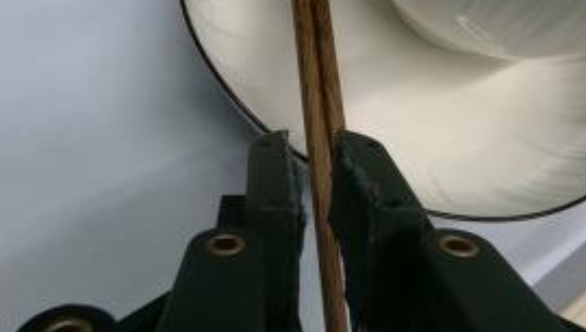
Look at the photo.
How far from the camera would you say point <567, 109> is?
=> About 0.188 metres from the camera.
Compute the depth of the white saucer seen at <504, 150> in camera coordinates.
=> The white saucer seen at <504, 150> sits about 0.178 metres away.
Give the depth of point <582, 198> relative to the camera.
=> 0.148 metres.
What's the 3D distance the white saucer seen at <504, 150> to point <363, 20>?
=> The distance is about 0.075 metres.
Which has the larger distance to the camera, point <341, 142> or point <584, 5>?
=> The more distant is point <584, 5>.
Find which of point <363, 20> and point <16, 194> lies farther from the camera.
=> Point <363, 20> is more distant.
